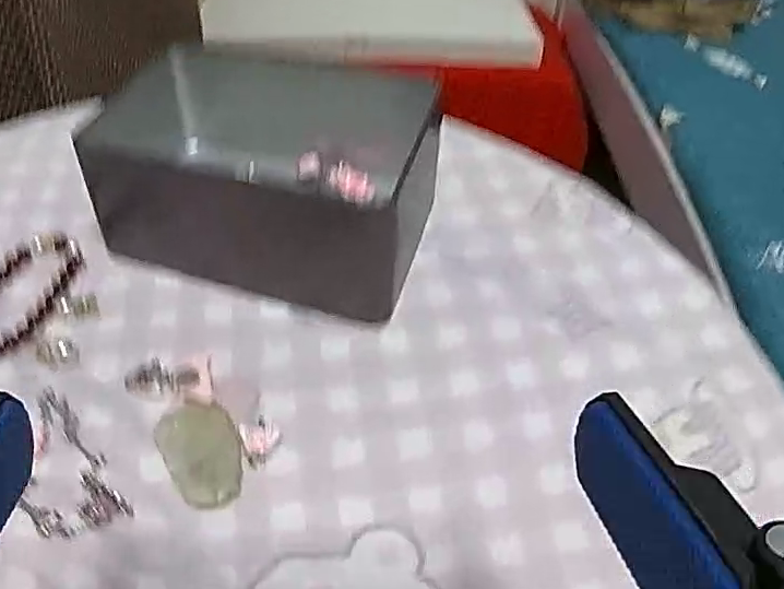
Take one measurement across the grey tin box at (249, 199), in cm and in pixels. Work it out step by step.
True span ≈ 10.8 cm
Endpoints: (237, 286), (269, 59)
Span in the image = √((269 − 237)² + (286 − 59)²) = 229 px
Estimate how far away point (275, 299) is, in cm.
29.0
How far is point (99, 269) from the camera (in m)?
0.312
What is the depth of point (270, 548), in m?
0.207
